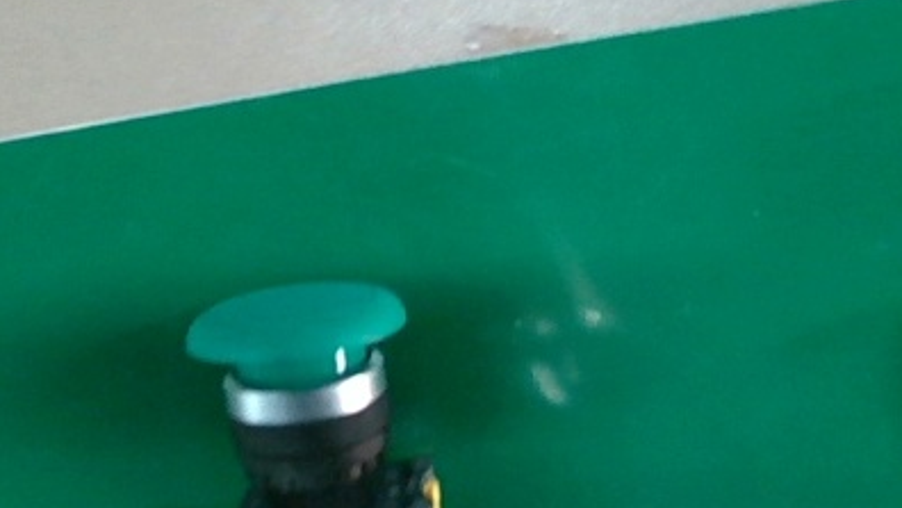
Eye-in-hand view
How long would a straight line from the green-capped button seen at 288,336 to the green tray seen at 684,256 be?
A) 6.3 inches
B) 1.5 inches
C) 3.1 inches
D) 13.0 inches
C
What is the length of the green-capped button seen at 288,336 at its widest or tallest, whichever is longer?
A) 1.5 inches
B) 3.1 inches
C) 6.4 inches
A
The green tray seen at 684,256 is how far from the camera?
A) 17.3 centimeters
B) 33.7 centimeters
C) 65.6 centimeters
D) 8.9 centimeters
A
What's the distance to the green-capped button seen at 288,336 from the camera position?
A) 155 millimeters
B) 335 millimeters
A
